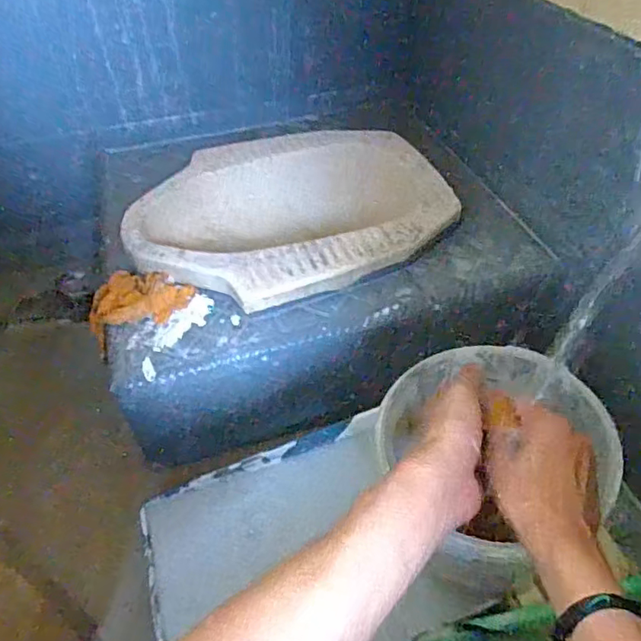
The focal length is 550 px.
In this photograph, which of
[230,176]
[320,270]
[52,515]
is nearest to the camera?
[52,515]

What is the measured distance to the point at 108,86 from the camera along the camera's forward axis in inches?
39.24

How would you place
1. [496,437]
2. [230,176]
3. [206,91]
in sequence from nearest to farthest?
[496,437], [230,176], [206,91]

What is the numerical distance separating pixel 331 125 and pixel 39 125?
0.541 meters

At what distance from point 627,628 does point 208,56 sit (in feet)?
3.428

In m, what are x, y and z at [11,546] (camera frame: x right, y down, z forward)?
(-0.266, 0.195, 0.477)

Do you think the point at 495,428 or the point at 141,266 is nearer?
the point at 495,428

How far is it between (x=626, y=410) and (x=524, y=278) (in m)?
0.211

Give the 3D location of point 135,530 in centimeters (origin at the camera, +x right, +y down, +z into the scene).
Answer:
(-24.0, 27.3, 72.2)

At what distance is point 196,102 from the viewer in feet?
3.503

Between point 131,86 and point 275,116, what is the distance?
0.273m

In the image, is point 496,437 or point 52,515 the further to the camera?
point 52,515

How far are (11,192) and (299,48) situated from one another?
60.2 centimetres

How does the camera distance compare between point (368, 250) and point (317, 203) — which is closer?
point (368, 250)

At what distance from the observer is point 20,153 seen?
3.288 ft

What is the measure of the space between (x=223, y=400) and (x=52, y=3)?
697 millimetres

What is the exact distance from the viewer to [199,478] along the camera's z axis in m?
0.738

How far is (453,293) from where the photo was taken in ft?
2.518

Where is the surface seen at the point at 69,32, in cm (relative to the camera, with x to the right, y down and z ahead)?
(-41.6, -47.7, 91.9)

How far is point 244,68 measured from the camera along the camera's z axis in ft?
3.452

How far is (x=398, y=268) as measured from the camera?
0.786m

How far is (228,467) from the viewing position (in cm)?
74.6

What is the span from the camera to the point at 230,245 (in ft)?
3.121
